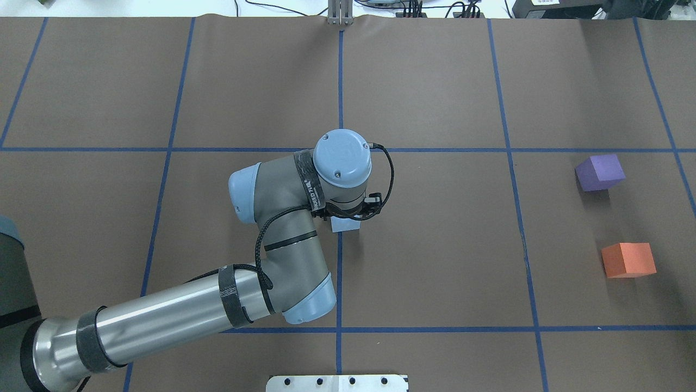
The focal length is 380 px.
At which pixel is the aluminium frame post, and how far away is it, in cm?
(340, 12), 99.1 cm
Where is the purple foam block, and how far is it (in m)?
(602, 172), 0.820 m
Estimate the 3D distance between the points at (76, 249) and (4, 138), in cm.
35.2
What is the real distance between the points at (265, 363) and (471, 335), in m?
0.409
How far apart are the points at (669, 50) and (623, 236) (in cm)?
57.5
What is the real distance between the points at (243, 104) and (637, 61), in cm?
102.7
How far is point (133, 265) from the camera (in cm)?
79.4
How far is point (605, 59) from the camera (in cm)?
99.3
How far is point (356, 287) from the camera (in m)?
0.789
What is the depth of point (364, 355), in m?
0.740
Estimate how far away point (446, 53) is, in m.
1.002
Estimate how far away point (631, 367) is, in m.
0.739
